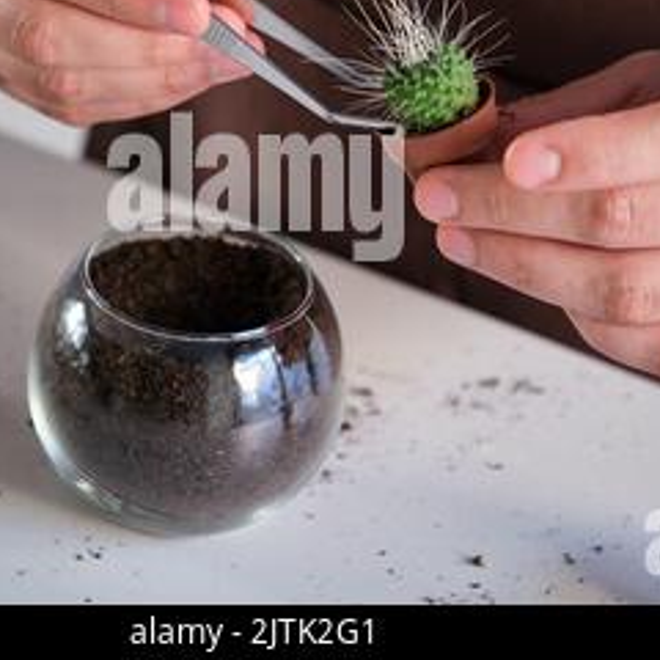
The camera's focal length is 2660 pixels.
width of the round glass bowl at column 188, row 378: 103 mm.
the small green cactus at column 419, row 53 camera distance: 862 mm.
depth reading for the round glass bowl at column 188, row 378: 837 mm.
